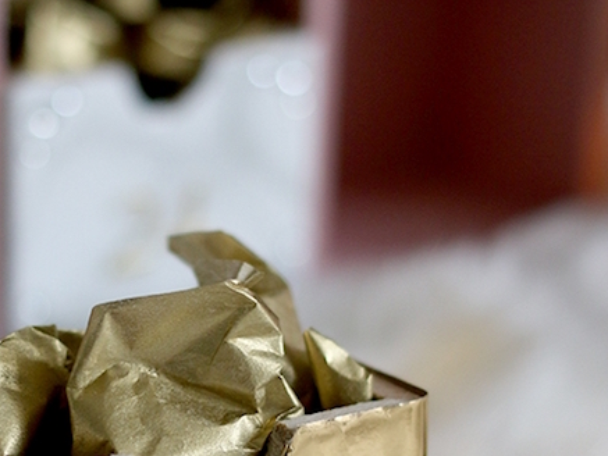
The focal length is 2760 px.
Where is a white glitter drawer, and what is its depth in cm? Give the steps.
Position in the image: (159, 174)
Endpoints: (9, 238), (316, 107)
Apparent size = sqrt((316 - 9)^2 + (238 - 107)^2) = 334 px
Real size ≈ 8.0 cm
Depth = focal length * real size / apparent size = 2760 * 8.0 / 334 = 66.1 cm
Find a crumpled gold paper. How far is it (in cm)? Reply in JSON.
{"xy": [148, 381], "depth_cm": 42.6}
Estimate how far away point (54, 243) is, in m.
0.651
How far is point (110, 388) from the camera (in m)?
0.424
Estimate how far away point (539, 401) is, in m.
0.583
